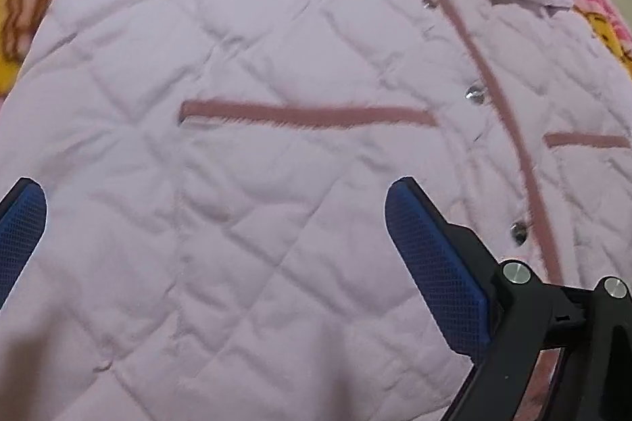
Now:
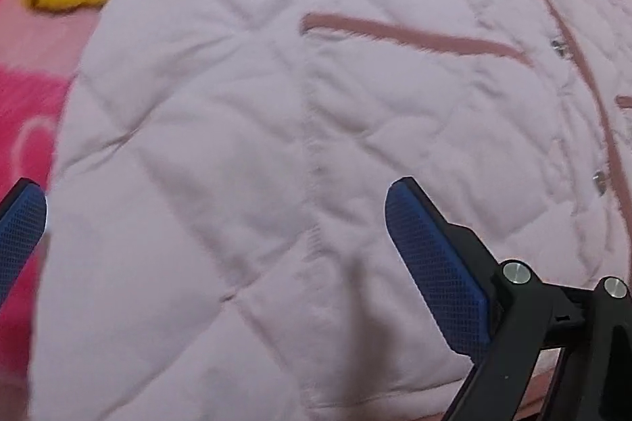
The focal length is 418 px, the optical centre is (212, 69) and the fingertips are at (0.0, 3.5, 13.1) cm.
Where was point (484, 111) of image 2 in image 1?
[365, 187]
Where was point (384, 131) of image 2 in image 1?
[249, 220]
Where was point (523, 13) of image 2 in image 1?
[436, 62]
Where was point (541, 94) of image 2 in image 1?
[441, 156]
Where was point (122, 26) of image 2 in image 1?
[15, 124]
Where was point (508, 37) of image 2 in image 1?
[411, 96]
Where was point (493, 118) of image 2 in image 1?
[375, 194]
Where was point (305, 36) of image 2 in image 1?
[181, 126]
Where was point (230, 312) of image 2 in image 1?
[105, 380]
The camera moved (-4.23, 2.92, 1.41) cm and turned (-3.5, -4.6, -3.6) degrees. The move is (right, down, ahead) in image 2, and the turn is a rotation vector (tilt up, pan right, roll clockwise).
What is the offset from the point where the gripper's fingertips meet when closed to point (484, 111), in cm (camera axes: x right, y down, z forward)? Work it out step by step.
In image 1: (365, 187)
Lens distortion: too large to triangulate
Depth by eye ≈ 16.0 cm
Right of the camera ≈ 12.4 cm
Down from the camera ≈ 1.9 cm
Offset = (right, down, depth) − fingertips = (12.4, 1.9, 16.0) − (0.0, 3.5, 13.1) = (12.4, -1.6, 2.9) cm
Between the fingers? no
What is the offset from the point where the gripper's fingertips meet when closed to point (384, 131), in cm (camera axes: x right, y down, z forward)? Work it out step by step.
In image 1: (249, 220)
Lens distortion: too large to triangulate
Depth by eye ≈ 15.3 cm
Right of the camera ≈ 6.8 cm
Down from the camera ≈ 2.4 cm
Offset = (right, down, depth) − fingertips = (6.8, 2.4, 15.3) − (0.0, 3.5, 13.1) = (6.8, -1.1, 2.2) cm
Between the fingers? no
